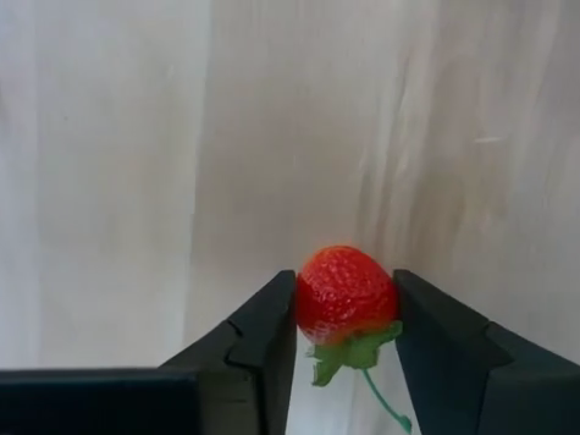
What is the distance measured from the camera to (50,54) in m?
0.10

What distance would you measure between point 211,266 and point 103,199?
0.04m

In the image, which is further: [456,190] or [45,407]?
[456,190]

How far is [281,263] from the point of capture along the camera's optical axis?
115mm

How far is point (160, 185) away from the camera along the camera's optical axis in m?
0.11

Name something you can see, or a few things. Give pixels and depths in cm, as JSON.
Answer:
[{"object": "red strawberry", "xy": [342, 296], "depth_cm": 9.4}]

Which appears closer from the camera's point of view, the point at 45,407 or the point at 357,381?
the point at 45,407

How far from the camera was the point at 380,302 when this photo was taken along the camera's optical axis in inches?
3.74

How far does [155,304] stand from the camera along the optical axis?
0.12 meters

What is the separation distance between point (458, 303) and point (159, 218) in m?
0.08

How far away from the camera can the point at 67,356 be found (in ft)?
0.41

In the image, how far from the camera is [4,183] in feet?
0.37

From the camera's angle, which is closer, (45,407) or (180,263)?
(45,407)

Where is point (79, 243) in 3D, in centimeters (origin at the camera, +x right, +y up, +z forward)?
(-6.0, -0.8, 11.6)

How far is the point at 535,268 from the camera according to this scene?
112 millimetres

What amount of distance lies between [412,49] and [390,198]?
3.9cm

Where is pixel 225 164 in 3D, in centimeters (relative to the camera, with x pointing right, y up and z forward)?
(-1.7, 1.4, 10.9)

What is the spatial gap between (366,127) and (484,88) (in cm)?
3.3
